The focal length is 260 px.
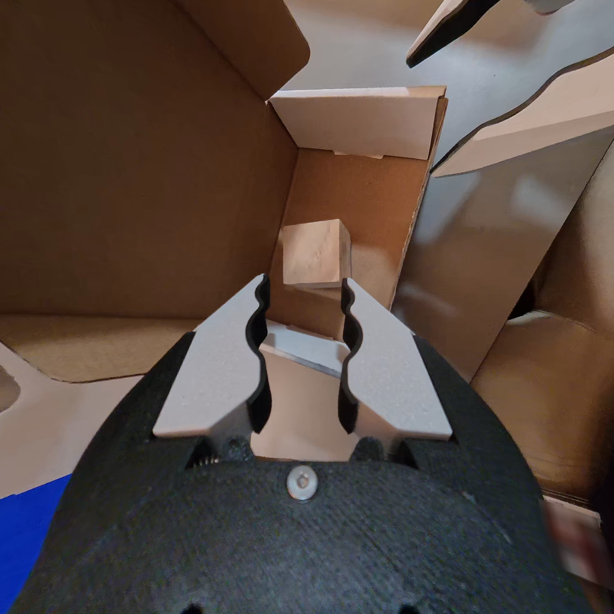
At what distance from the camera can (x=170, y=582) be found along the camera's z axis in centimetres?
3.9

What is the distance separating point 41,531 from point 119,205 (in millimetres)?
327

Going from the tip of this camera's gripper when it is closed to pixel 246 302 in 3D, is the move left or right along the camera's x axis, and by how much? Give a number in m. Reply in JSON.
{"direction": "left", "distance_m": 0.026}

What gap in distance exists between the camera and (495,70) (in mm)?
164

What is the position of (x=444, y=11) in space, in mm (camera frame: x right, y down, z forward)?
(57, -122, 106)

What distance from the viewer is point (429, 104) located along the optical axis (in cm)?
12.8

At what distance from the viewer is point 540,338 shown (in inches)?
8.91

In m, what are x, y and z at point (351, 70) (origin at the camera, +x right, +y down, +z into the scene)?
(0.034, -0.181, 0.198)

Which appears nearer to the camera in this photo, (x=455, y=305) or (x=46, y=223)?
(x=46, y=223)

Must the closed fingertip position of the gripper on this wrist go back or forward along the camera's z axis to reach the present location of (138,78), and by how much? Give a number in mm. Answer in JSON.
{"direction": "back", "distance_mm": 49}

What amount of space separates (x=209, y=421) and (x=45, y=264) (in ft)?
0.292

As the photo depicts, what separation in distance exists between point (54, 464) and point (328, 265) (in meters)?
0.432

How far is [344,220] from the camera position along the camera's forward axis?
0.196 m

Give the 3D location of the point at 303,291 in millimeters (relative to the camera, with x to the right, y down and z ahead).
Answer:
(-2, -12, 207)

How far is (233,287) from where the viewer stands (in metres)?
0.187

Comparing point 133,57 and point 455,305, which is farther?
point 455,305

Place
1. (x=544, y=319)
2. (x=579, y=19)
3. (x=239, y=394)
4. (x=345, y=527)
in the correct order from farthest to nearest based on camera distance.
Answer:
(x=544, y=319)
(x=579, y=19)
(x=239, y=394)
(x=345, y=527)

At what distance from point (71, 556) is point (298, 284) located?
14.0cm

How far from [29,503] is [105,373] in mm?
313

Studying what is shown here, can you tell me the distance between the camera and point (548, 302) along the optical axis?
0.228 metres

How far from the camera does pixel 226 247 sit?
0.168 m

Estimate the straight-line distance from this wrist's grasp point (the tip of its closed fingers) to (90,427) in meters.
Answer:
0.331

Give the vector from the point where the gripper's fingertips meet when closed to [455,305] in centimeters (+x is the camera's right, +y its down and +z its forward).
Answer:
(9.8, 1.4, 1.8)

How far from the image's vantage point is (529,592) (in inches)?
1.50

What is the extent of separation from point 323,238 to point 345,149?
0.261 ft

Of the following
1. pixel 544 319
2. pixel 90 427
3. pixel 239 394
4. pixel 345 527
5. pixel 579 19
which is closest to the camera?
pixel 345 527

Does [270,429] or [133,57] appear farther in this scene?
[270,429]
